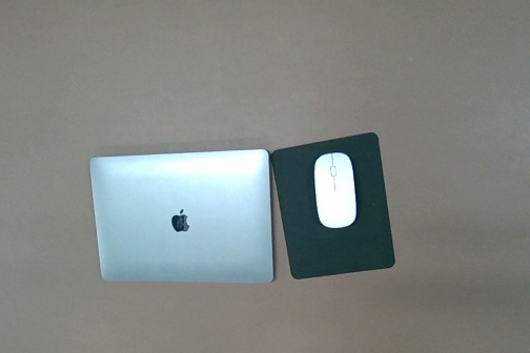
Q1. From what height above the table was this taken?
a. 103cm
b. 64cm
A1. b

